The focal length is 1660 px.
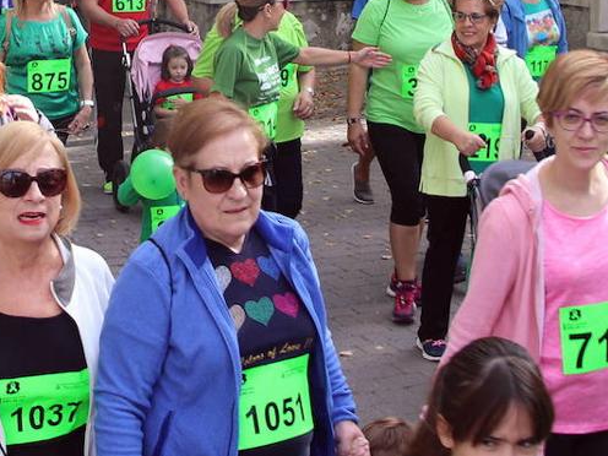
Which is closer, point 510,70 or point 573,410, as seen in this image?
point 573,410

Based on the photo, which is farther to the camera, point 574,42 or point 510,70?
point 574,42

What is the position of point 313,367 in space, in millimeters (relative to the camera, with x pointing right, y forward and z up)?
(23, 4170, -349)

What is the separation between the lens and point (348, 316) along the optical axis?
9513 mm

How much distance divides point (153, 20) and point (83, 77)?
2.31 m

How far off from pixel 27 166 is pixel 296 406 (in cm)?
90

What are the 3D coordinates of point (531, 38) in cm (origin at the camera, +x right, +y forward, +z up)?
(137, 1004, 114)

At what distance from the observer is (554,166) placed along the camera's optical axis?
15.8ft

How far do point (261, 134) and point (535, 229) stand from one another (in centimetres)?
97

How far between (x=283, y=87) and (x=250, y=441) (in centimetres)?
558

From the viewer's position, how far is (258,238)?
417 centimetres

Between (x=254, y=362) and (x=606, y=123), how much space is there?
1.34 metres

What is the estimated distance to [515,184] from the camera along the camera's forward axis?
4.76m

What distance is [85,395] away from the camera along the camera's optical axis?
4.07 m

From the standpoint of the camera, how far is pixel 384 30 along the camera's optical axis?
9413 mm

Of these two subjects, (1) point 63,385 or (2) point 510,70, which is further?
(2) point 510,70

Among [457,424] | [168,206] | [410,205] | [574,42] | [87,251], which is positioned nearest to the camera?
[457,424]

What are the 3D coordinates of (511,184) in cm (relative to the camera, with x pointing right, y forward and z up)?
(59, 475, 12)

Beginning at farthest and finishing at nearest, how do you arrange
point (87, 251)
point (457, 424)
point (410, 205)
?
point (410, 205)
point (87, 251)
point (457, 424)

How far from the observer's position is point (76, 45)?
31.8 ft

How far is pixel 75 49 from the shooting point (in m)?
9.72

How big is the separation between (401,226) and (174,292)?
5349 millimetres

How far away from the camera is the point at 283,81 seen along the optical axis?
943cm
